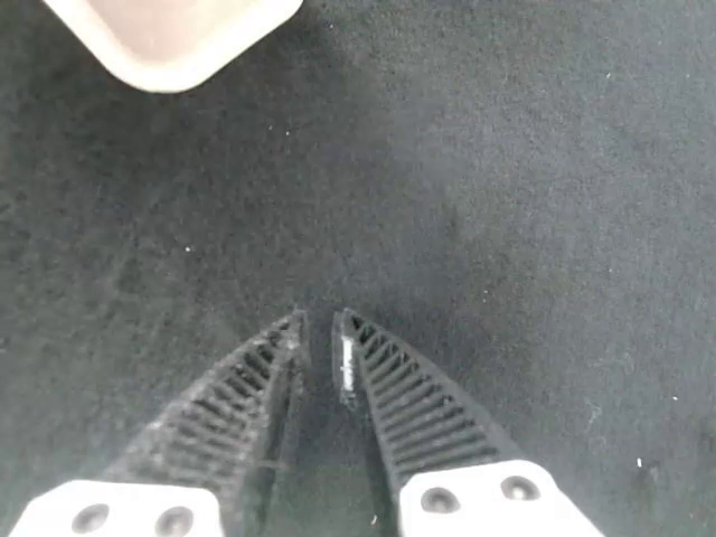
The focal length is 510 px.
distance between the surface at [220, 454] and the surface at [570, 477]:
5 inches
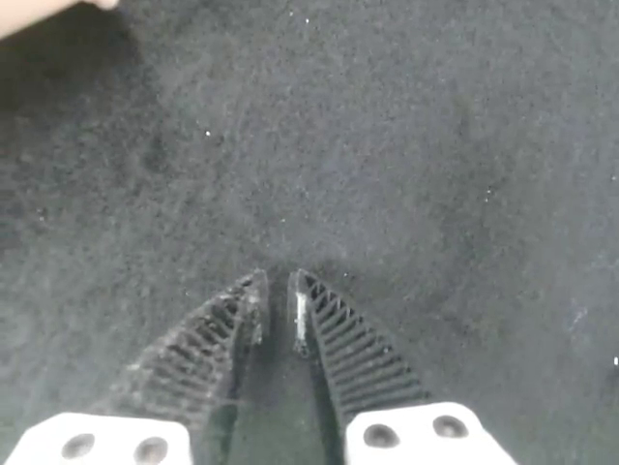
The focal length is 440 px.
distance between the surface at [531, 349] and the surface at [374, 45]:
5 inches
